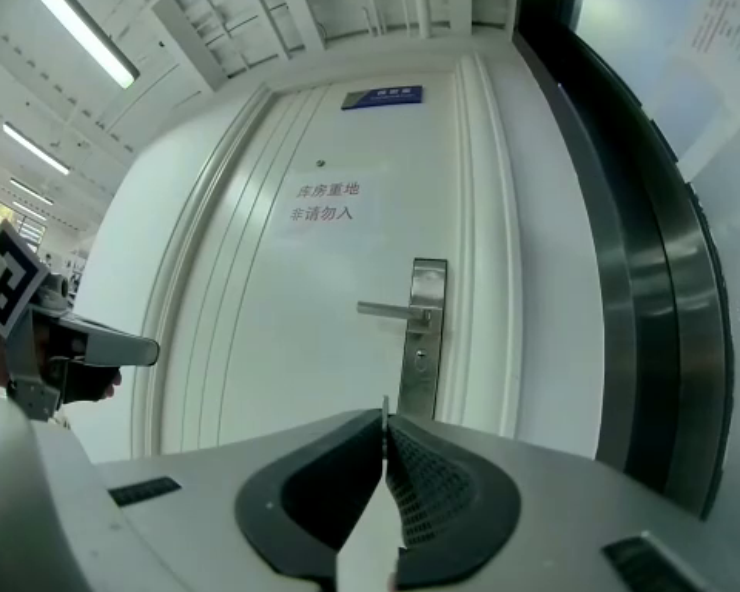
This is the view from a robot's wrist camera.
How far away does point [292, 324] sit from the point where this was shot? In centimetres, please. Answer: 51.7
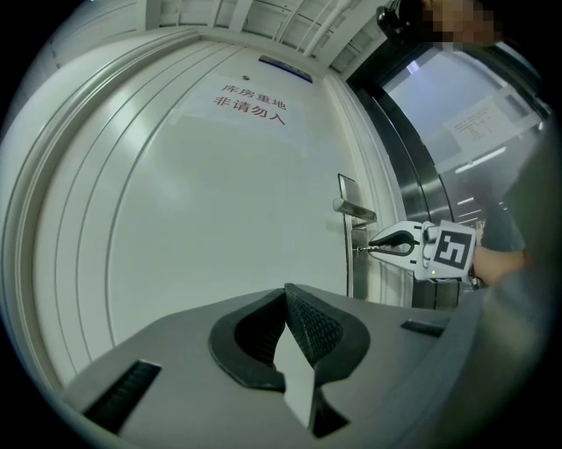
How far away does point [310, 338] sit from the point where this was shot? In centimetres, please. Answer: 7.0
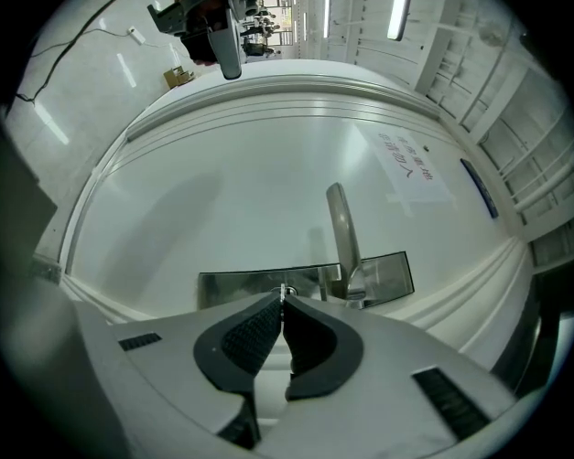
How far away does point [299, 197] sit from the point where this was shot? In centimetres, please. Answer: 23.3
